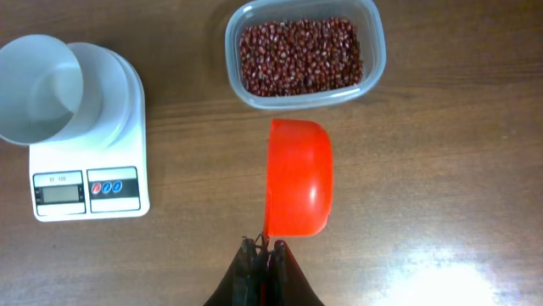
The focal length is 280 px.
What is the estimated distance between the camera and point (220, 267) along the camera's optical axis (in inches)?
13.36

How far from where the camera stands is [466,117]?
12.95 inches

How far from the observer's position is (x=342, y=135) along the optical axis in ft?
1.118

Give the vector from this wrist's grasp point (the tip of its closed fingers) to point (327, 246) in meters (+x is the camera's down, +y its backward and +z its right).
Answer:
(0.077, -0.235, 0.071)

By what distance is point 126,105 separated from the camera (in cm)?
33.2

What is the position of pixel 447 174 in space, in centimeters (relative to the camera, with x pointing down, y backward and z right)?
(2.6, -32.5, 21.2)

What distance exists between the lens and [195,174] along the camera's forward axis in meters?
0.354

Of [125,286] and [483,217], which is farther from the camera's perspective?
[125,286]

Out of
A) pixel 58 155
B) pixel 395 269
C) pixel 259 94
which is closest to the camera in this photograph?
pixel 259 94

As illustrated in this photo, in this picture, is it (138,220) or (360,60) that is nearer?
(360,60)

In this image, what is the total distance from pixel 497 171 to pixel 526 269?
0.112 m

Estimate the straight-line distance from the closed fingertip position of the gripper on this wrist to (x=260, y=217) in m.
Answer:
0.250

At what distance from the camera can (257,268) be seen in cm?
7.4

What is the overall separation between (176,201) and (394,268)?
277 millimetres

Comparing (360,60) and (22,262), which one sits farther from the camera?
(22,262)

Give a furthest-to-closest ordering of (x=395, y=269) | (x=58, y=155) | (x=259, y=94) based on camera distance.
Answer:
(x=58, y=155), (x=395, y=269), (x=259, y=94)

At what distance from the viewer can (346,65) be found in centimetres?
30.7

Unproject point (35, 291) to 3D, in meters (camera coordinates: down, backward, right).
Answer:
(0.182, -0.359, -0.307)

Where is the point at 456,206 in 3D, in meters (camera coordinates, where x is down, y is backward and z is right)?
(0.064, -0.320, 0.219)

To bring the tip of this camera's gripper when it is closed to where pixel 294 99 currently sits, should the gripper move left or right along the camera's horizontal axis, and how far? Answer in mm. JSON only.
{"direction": "right", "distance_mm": 26}

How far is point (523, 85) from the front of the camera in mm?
327

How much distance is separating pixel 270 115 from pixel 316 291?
0.220 m

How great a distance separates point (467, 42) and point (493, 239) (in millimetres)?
237

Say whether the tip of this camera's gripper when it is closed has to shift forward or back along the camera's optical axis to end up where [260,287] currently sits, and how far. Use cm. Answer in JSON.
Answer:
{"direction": "back", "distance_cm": 1.9}

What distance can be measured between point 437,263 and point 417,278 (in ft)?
0.094

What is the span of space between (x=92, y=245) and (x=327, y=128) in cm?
33.9

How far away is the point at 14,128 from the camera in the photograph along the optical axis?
305mm
